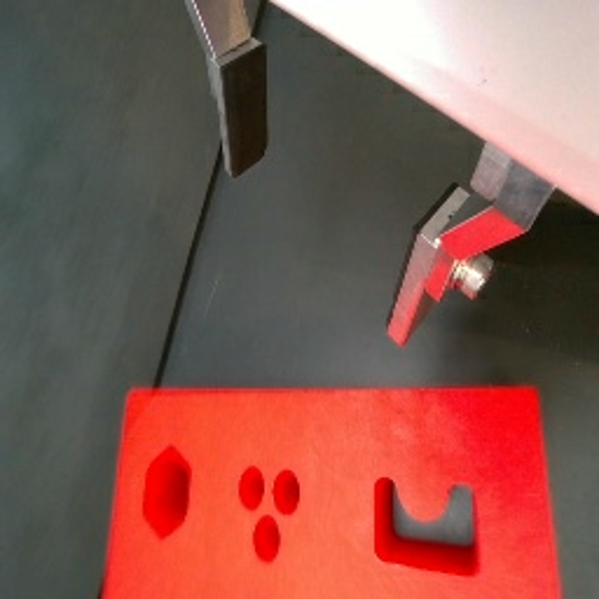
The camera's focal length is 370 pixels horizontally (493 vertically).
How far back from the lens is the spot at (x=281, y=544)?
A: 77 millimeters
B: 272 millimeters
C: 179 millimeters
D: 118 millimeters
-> C
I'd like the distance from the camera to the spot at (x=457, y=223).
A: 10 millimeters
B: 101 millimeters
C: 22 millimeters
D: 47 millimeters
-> B
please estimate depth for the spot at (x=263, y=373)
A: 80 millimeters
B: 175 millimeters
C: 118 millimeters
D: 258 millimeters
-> D
